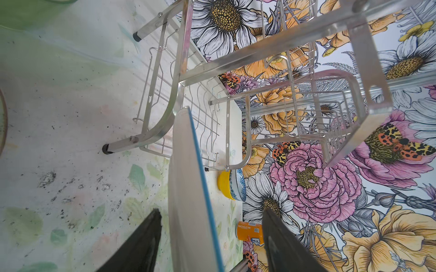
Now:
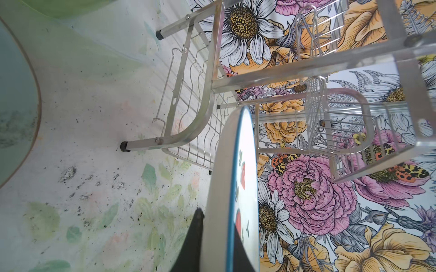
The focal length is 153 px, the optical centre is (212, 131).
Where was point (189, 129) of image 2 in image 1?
[161, 123]
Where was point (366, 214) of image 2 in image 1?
[373, 197]
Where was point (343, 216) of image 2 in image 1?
[348, 202]
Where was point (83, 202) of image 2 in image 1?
[66, 205]
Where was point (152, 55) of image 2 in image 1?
[130, 57]
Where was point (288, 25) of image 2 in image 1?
[271, 12]
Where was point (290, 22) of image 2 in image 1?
[273, 9]
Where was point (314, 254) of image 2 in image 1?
[322, 242]
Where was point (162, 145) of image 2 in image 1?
[138, 143]
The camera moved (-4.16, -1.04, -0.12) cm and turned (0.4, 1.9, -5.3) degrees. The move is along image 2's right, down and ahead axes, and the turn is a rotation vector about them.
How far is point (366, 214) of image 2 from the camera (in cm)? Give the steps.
Same point in image 1: (373, 197)
Lens distortion: small, but non-square pixels can throw off triangulation
Estimated depth ≈ 62.3 cm
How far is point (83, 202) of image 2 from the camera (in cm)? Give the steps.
Same point in image 1: (66, 205)
Lens distortion: small
Without the rotation = (66, 205) rotated by (-0.4, -1.9, 5.3) degrees = (49, 194)
Shift in x = 49 - 83 = -34 px
Pixels from centre = 49 - 212 = -163 px
Depth = (focal length * move right - pixels from centre * move ahead) / shift = (153 * (-4.16) - (-163) * (-0.12)) / (-34) = (-636.48 - 19.56) / (-34) = -656.04 / (-34) = 19.3 cm
